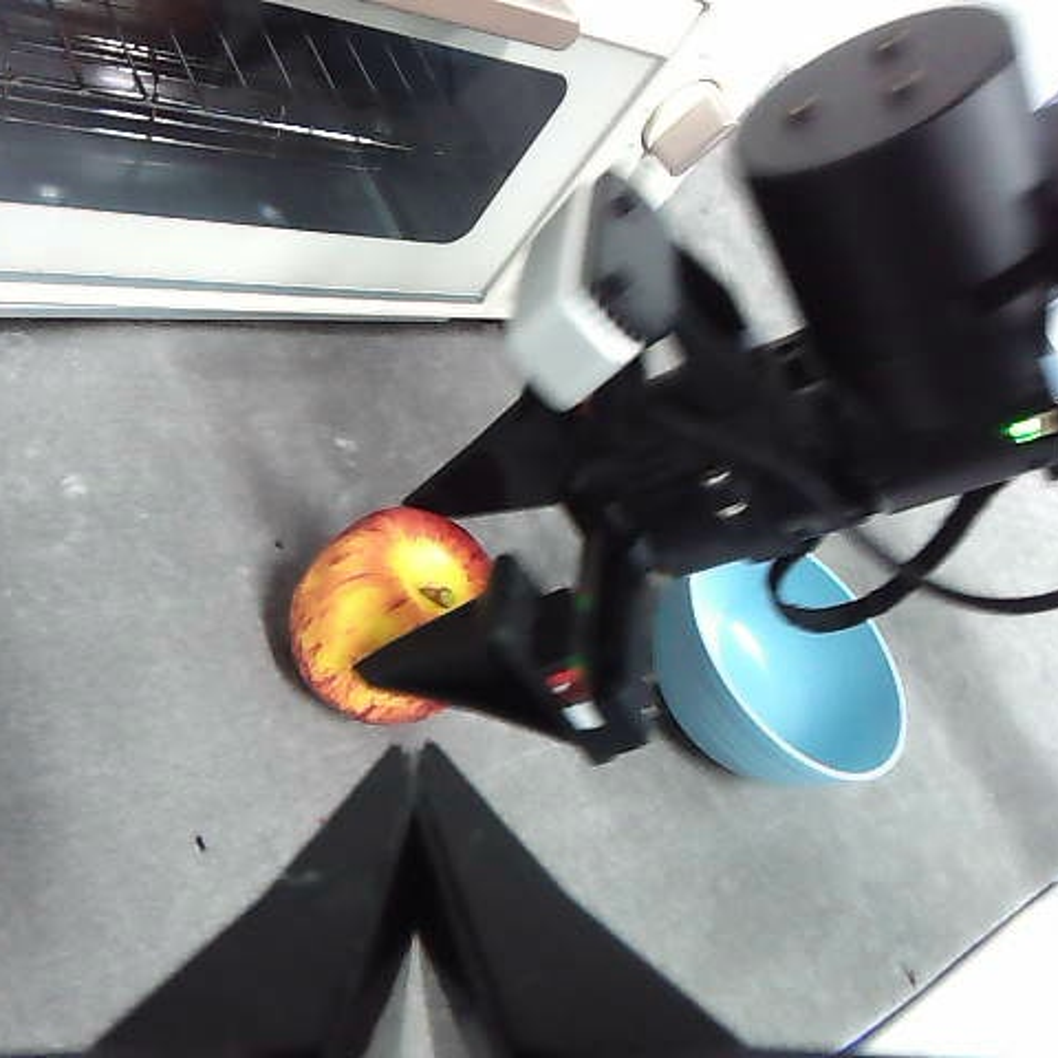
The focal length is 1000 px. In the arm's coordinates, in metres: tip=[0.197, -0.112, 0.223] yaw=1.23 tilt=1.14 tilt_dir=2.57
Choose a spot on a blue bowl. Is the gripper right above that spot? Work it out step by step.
Blue bowl: pixel (783, 704)
Going straight down, the gripper lands: below the picture
Error right in the picture: about 0.287 m
Error up in the picture: about 0.195 m
Picture right, in the arm's axes = (cos(yaw), sin(yaw)) = (cos(1.23), sin(1.23)) = (0.334, 0.942)
Picture up, in the arm's axes = (-sin(yaw), cos(yaw)) = (-0.942, 0.334)
Move = error right * picture right + error up * picture up = 0.287 * (0.334, 0.942) + 0.195 * (-0.942, 0.334) = (-0.088, 0.335) m
Goal = tip + move = (0.197, -0.112) + (-0.088, 0.335) = (0.109, 0.223) m
Distance to move = sqrt((-0.088)^2 + 0.335^2) = 0.346 m
Lined up (within 0.02 m)? 0.346 >= 0.02, so no
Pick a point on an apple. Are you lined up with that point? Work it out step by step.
Apple: pixel (402, 567)
Going straight down, the gripper lands: below the picture
Error right in the picture: about 0.059 m
Error up in the picture: about 0.156 m
Picture right, in the arm's axes = (cos(yaw), sin(yaw)) = (cos(1.23), sin(1.23)) = (0.334, 0.942)
Picture up, in the arm's axes = (-sin(yaw), cos(yaw)) = (-0.942, 0.334)
Move = error right * picture right + error up * picture up = 0.059 * (0.334, 0.942) + 0.156 * (-0.942, 0.334) = (-0.127, 0.108) m
Goal = tip + move = (0.197, -0.112) + (-0.127, 0.108) = (0.070, -0.004) m
Distance to move = sqrt((-0.127)^2 + 0.108^2) = 0.167 m
Lined up (within 0.02 m)? 0.167 >= 0.02, so no
